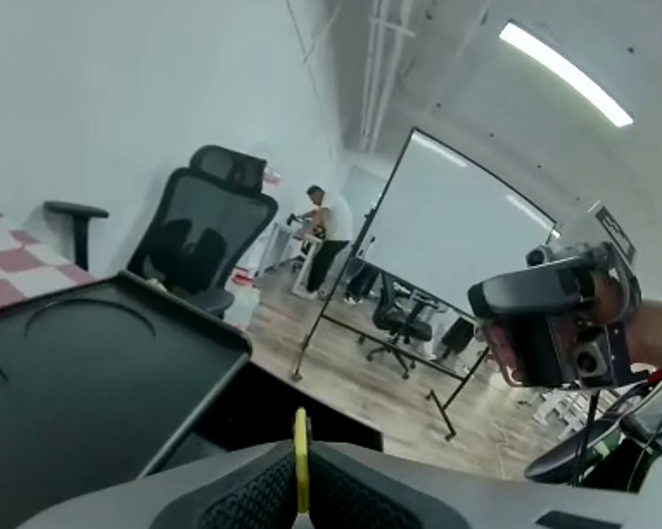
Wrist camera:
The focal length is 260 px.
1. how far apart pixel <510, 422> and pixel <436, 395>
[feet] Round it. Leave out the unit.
3
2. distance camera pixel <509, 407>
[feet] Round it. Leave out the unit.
8
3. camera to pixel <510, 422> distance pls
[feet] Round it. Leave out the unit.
7
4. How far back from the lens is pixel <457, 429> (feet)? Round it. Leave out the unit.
6
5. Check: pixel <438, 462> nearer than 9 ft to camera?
Yes
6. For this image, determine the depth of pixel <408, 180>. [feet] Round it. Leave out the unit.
5
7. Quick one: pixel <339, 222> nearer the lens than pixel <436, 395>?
No
